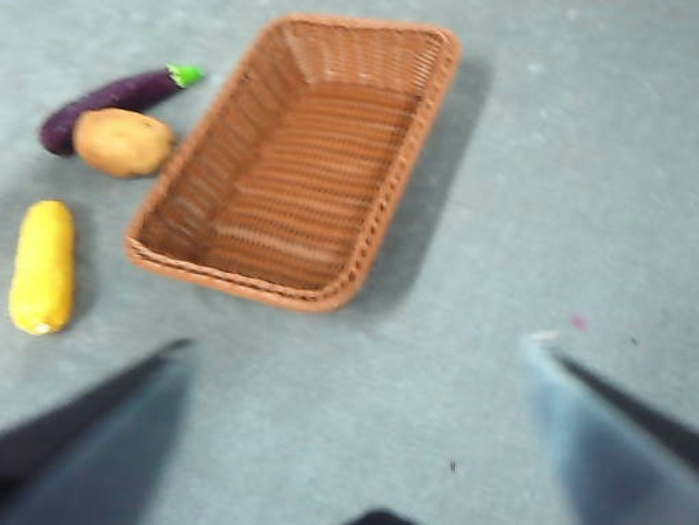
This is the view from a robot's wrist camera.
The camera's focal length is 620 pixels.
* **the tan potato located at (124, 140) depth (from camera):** 21.9in.
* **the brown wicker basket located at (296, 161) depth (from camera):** 21.8in.
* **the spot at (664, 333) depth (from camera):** 16.2in.
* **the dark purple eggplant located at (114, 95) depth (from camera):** 24.1in.
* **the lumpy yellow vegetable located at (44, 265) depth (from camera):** 20.0in.
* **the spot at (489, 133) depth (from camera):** 21.0in.
